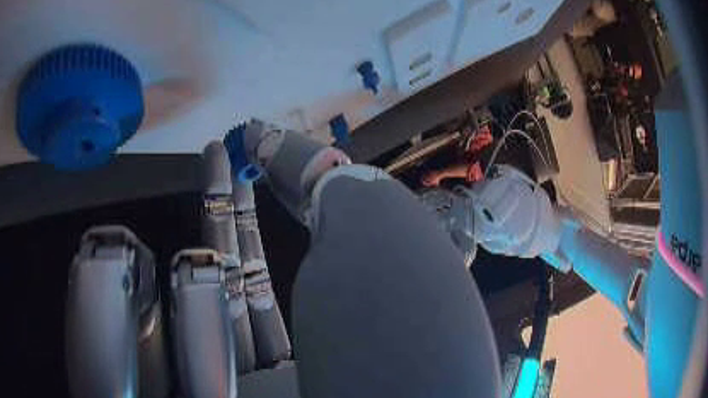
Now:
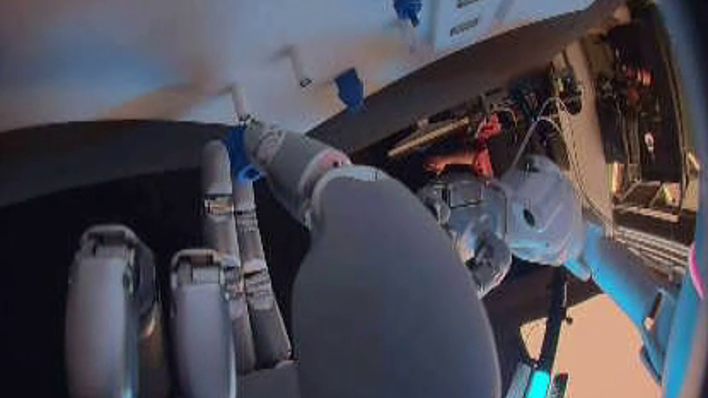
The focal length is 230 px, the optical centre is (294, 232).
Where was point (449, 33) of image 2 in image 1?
[409, 83]
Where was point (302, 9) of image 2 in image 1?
[305, 89]
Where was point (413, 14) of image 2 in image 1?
[374, 86]
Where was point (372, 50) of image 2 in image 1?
[353, 101]
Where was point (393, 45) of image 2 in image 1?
[368, 96]
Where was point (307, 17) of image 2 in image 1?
[308, 93]
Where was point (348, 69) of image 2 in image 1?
[337, 115]
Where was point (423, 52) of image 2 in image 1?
[393, 96]
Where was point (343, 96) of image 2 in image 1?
[335, 132]
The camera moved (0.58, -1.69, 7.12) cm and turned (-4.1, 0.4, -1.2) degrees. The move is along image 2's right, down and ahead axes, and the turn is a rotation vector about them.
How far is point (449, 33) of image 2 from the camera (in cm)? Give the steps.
Match in image 1: (409, 83)
Lens distortion: too large to triangulate
Depth ≈ 12.2 cm
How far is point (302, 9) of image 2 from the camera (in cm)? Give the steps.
Match in image 1: (305, 89)
Lens distortion: too large to triangulate
Depth ≈ 8.8 cm
